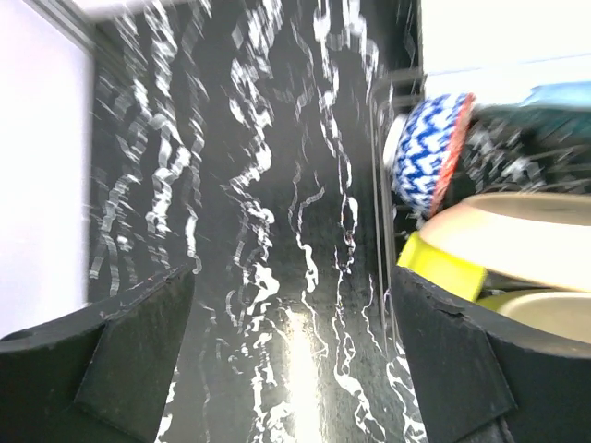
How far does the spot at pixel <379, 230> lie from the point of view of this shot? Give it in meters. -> Close to 0.401m.
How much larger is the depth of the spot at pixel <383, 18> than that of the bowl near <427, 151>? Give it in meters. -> 0.164m, approximately.
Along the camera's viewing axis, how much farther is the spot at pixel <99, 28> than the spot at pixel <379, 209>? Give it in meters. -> My estimate is 0.114m.
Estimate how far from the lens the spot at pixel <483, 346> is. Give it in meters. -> Its depth is about 0.078m.
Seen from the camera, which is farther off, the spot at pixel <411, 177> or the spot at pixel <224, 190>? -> The spot at pixel <224, 190> is deeper.
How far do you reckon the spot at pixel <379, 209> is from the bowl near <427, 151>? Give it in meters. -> Around 0.132m.
